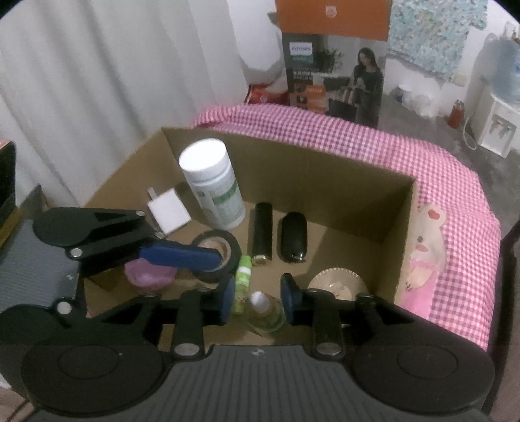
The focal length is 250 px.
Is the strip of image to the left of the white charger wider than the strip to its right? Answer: no
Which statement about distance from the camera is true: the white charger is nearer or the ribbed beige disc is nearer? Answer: the ribbed beige disc is nearer
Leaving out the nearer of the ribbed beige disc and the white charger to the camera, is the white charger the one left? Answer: yes
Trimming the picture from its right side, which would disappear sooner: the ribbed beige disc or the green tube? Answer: the ribbed beige disc
